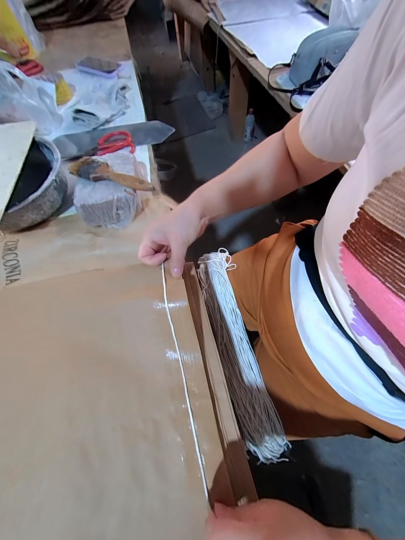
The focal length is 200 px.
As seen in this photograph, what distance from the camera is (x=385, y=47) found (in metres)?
0.152

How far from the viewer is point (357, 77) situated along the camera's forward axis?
17.5cm

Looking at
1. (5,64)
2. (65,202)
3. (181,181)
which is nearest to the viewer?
(65,202)

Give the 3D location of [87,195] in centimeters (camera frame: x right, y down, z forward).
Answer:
(-21.1, -13.7, 37.1)

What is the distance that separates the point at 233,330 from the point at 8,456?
0.353 metres

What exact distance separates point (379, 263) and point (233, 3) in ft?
6.113

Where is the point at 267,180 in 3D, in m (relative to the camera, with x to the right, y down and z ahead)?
(0.102, -0.140, 0.309)

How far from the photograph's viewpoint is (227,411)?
269mm

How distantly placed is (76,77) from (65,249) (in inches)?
29.43

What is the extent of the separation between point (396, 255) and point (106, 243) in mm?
416

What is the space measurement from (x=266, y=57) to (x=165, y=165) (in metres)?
0.820

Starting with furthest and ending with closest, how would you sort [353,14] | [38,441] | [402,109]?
[353,14], [38,441], [402,109]

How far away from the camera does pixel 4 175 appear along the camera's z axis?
14.95 inches

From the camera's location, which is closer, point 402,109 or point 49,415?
point 402,109

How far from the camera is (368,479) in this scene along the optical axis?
725 millimetres

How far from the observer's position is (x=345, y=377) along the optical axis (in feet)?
0.834

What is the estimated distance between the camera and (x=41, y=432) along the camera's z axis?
22.8 centimetres

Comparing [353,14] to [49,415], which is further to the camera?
[353,14]

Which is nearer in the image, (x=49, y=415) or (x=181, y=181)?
(x=49, y=415)

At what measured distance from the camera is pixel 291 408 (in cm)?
36.2

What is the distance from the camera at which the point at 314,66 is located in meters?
0.717

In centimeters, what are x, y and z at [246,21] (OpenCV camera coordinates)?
(24.1, -136.5, 108.8)

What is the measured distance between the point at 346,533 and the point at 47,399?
33.2 cm
